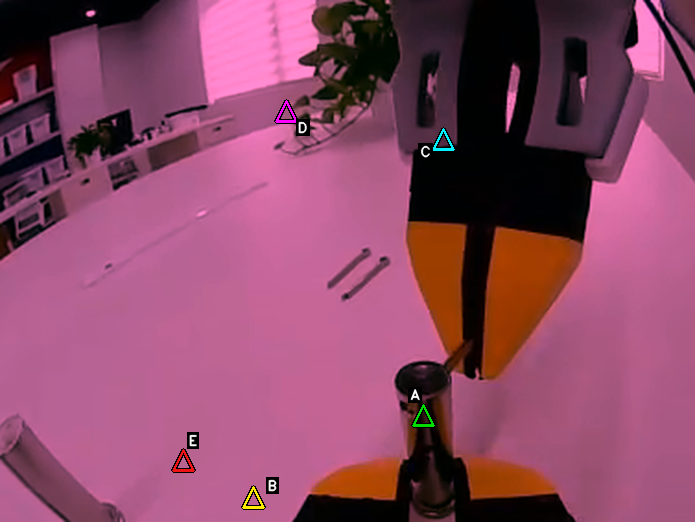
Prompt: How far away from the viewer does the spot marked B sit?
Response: 130 mm

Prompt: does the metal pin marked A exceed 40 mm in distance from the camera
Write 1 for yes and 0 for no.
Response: 1

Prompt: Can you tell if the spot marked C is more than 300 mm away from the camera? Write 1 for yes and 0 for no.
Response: 0

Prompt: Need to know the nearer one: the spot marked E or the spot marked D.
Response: the spot marked E

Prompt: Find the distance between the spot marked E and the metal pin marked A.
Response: 127 mm

